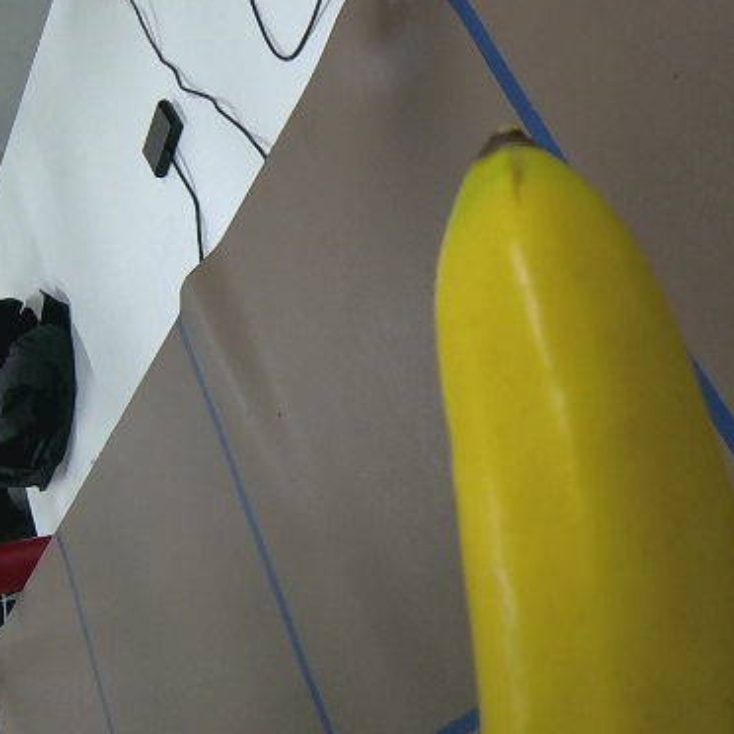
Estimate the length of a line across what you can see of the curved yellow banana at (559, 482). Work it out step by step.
Actual span ≈ 3.8 cm
Edge pixels: (457, 493), (720, 465)
Span in the image = √((720 − 457)² + (493 − 465)²) = 264 px
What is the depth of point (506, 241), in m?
0.138
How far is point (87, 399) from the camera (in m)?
1.221
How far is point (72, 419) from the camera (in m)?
1.252
